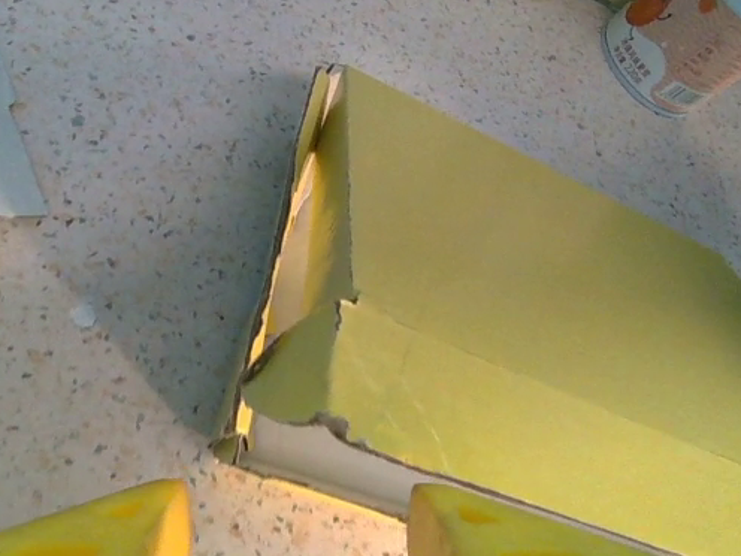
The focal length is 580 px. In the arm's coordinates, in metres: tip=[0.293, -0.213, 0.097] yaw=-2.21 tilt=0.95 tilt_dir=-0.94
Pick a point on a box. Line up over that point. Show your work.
Box: at (516, 302)
Going straight down, the gripper lands at: (185, 532)
Gap right in the image ≈ 0.066 m
Gap up in the image ≈ 0.054 m
Image right, in the arm's axes = (cos(yaw), sin(yaw)) = (cos(-2.21), sin(-2.21)) = (-0.597, -0.803)
Image up, in the arm's axes = (-sin(yaw), cos(yaw)) = (0.803, -0.597)
Move = gap right · image right + gap up · image up = 0.066 · (-0.597, -0.803) + 0.054 · (0.803, -0.597) = (0.004, -0.085) m
Target = tip + move = (0.293, -0.213) + (0.004, -0.085) = (0.297, -0.298) m
Distance to move = √(0.004² + (-0.085)²) = 0.085 m
Lined up to begin with (within 0.02 m)? 0.085 ≥ 0.02, so no
